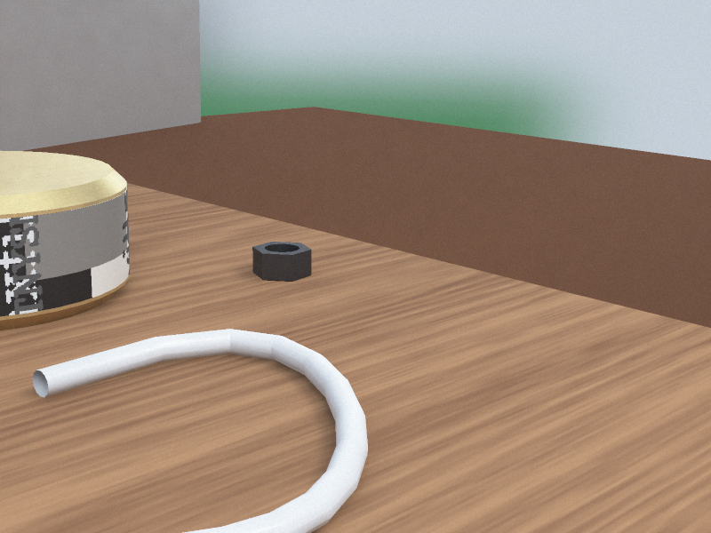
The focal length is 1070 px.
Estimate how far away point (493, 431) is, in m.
0.22
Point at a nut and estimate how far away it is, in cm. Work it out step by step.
Position in the image: (282, 261)
Edge pixels: (252, 261), (310, 261)
Apparent size = 310 − 252 = 58 px
Actual size ≈ 1.8 cm
Distance from the camera = focal length × actual size / apparent size = 1070 × 1.8 / 58 = 33.2 cm
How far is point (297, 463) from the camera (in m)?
0.20
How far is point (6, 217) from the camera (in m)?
0.26
